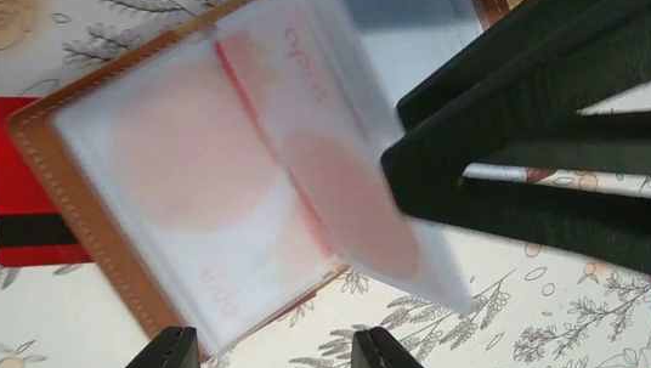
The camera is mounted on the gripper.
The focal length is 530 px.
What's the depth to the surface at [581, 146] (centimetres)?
12.3 centimetres
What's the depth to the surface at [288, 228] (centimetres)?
18.1 centimetres
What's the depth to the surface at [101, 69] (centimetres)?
15.1 centimetres
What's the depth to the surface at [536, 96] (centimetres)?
8.9 centimetres
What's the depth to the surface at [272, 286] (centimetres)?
18.4 centimetres
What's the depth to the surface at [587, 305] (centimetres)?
25.4 centimetres
